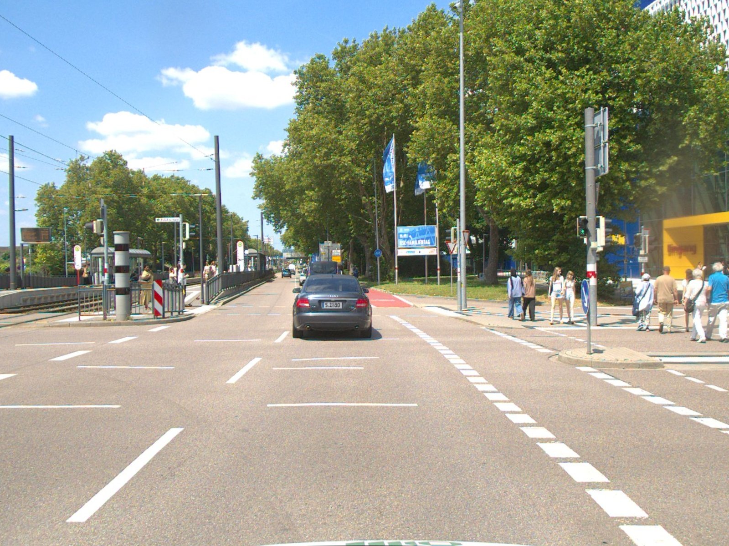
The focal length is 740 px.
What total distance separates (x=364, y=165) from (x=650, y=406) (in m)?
59.9

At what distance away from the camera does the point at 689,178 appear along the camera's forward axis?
39.2 metres

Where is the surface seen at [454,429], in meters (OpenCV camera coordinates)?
(0.87, 1.44, 7.07)

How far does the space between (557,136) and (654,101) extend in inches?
206

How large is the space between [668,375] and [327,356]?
5.55 metres

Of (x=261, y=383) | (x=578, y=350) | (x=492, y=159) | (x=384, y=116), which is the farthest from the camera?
(x=384, y=116)

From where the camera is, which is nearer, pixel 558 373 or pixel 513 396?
pixel 513 396

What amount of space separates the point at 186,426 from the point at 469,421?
2.80m

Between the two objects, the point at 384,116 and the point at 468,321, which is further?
the point at 384,116

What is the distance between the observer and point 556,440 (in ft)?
21.8

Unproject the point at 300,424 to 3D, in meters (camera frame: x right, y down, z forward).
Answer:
(-0.62, 1.41, 7.17)

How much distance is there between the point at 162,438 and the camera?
6.61m

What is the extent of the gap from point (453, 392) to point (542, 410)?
143cm

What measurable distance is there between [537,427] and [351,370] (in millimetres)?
4640

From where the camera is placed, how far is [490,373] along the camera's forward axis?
1091 cm

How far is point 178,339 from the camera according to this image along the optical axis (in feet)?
53.6

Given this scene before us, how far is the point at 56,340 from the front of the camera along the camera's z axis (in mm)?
16090

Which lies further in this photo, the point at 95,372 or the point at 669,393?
the point at 95,372

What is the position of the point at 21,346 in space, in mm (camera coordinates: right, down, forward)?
(-6828, 1403, 14638)

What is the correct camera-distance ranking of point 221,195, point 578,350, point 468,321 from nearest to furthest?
point 578,350 → point 468,321 → point 221,195

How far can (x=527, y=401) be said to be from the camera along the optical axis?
8.62m

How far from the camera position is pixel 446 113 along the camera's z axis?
5031cm

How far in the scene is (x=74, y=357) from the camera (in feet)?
41.6
